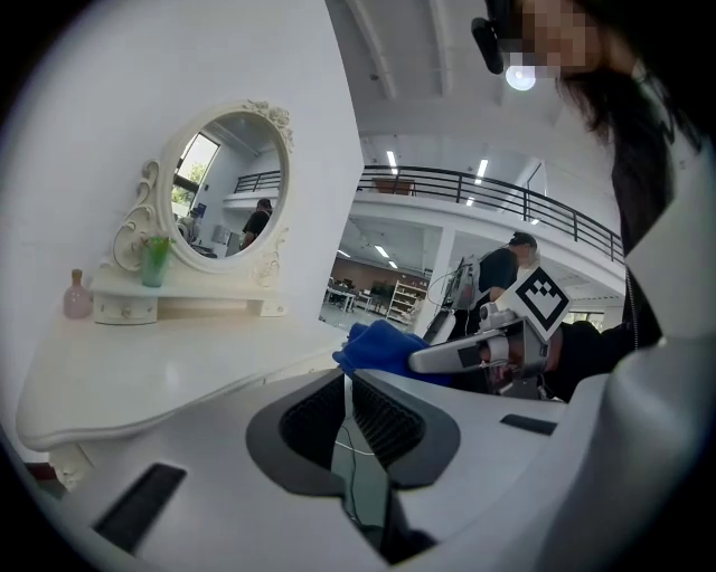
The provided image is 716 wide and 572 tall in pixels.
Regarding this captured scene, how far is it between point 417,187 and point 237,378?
392.8 centimetres

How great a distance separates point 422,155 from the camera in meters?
3.858

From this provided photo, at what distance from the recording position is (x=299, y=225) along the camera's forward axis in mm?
836

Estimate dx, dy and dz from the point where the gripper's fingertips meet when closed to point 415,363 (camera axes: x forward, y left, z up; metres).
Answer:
(0.054, -0.057, -0.029)

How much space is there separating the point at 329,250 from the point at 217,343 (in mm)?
971

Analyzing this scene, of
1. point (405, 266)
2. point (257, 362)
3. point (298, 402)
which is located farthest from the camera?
point (405, 266)

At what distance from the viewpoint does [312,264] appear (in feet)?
3.504

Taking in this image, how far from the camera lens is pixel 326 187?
94.3 centimetres

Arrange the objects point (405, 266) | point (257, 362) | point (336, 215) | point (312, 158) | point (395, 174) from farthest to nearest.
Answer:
point (405, 266)
point (395, 174)
point (336, 215)
point (312, 158)
point (257, 362)

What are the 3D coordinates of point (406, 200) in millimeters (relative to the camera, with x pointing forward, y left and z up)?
(2867, -970, 1609)

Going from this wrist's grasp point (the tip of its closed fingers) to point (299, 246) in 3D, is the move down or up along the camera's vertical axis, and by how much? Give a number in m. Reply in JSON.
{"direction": "up", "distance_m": 0.276}

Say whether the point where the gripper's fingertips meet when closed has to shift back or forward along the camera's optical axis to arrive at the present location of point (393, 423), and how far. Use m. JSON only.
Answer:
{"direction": "back", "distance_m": 0.042}

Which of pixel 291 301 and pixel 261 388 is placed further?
pixel 291 301

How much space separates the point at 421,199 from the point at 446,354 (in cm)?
330.5

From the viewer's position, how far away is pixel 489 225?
2.342m

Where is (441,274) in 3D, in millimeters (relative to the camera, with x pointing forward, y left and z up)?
(2649, -1460, 206)

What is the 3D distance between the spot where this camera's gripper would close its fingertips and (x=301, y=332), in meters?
0.606

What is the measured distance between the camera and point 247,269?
25.29 inches

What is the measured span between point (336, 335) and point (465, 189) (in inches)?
149.05

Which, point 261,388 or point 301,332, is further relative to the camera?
point 301,332

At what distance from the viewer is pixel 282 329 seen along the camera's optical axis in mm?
620

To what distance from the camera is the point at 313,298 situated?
3.912ft

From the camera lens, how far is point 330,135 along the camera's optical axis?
80.4cm

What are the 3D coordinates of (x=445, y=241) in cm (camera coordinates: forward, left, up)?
(262.6, -155.9, 76.6)

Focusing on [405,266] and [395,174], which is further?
[405,266]

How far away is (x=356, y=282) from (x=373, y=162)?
13.472ft

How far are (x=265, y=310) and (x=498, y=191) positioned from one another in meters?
4.282
